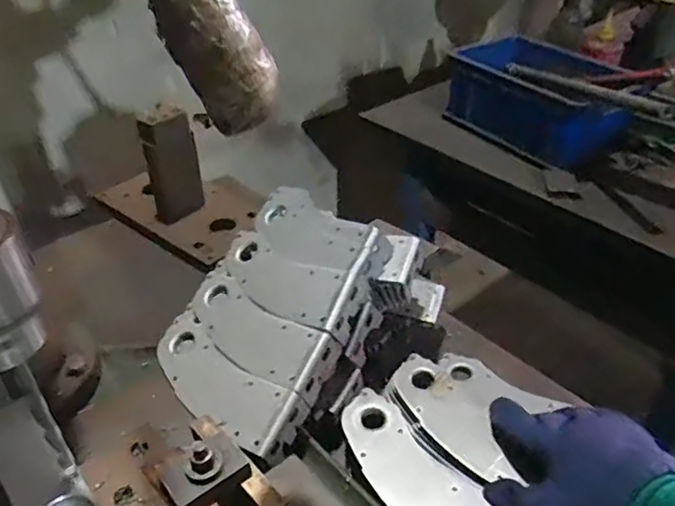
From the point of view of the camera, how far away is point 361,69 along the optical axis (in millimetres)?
1628

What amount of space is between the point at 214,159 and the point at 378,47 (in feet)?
1.79

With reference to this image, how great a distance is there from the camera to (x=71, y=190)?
1.22 metres

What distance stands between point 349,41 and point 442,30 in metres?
0.34

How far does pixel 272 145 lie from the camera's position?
1560 millimetres

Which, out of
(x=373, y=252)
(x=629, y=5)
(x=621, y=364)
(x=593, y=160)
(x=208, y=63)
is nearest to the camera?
(x=208, y=63)

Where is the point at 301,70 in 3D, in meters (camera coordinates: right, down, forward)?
(-0.097, -0.475, 1.546)

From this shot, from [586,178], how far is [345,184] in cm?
92.3

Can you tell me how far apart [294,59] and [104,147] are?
0.56m

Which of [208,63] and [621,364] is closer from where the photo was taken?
[208,63]

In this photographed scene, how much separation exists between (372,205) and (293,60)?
49.6cm

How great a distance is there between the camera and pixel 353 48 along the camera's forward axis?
1.58 metres

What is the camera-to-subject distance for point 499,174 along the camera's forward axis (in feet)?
3.55

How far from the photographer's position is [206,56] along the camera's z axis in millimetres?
282

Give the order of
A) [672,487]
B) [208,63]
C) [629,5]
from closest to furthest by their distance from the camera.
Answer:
[208,63] < [672,487] < [629,5]

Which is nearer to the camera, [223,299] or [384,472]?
[384,472]

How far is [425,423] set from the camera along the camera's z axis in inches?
21.47

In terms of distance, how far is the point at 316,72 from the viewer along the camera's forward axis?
1.57m

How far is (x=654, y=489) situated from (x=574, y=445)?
0.196 feet

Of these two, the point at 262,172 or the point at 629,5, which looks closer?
the point at 629,5

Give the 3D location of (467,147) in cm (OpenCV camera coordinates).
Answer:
(25.0, -20.2, 115.8)

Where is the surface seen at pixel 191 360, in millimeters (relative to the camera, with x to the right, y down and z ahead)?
(-141, 104, 553)

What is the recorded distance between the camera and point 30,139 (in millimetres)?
1145
